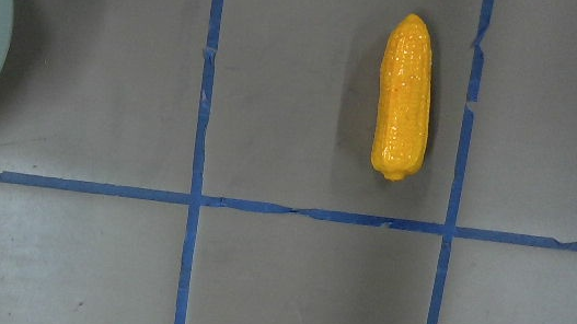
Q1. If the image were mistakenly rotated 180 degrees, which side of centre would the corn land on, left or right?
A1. Left.

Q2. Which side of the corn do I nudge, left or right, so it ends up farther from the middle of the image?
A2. Left.

